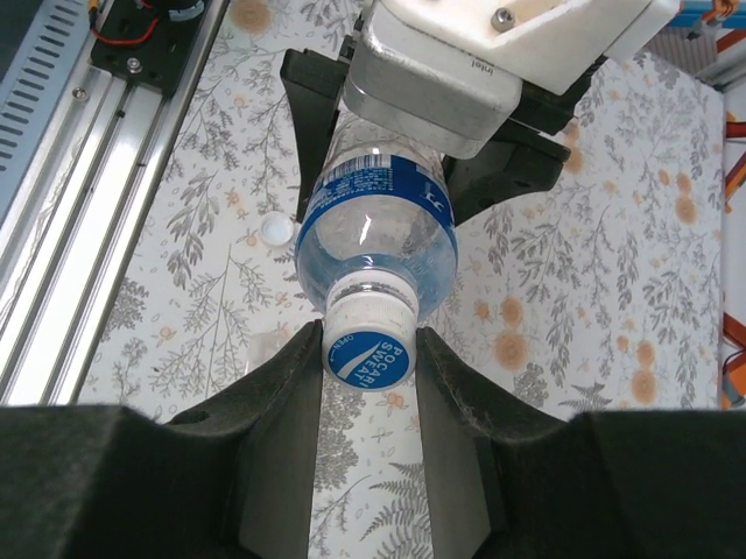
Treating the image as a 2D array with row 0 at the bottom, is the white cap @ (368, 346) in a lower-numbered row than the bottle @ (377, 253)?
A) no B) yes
B) yes
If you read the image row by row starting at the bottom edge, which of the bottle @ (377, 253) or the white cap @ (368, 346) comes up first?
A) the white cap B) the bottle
A) the white cap
